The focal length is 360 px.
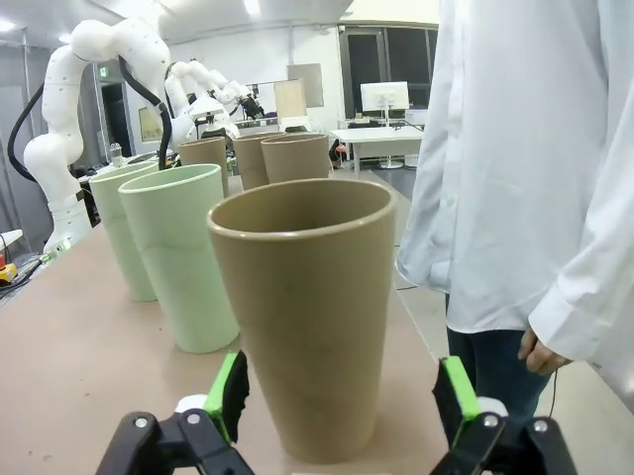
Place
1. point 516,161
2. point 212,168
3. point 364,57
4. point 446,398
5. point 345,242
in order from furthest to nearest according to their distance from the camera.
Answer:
point 364,57, point 516,161, point 212,168, point 345,242, point 446,398

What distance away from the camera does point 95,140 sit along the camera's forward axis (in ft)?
15.129

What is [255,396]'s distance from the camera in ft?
0.853

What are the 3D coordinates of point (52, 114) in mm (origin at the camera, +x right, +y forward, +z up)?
(-864, 865, 434)

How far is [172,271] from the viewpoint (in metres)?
0.272

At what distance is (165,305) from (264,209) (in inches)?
6.47

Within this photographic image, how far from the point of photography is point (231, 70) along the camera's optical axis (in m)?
5.021

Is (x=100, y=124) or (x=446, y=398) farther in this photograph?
(x=100, y=124)

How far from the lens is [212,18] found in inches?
167.71

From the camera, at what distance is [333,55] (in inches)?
201.91

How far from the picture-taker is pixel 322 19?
475.8 centimetres

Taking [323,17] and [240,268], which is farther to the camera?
[323,17]

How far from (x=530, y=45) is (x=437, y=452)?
41.0 centimetres

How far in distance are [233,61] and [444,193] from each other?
5.505 metres

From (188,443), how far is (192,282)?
0.213 meters

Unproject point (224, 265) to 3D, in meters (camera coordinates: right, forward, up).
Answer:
(-0.039, 0.145, -0.008)

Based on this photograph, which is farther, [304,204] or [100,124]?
[100,124]

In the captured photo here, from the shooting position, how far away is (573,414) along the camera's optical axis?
105.3 cm

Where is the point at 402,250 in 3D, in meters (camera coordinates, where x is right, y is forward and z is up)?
(0.141, 0.580, -0.006)

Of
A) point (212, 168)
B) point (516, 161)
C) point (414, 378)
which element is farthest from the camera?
point (516, 161)

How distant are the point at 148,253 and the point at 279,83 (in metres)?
2.317

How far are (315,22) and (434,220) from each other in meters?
5.560

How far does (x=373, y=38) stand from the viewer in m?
5.102
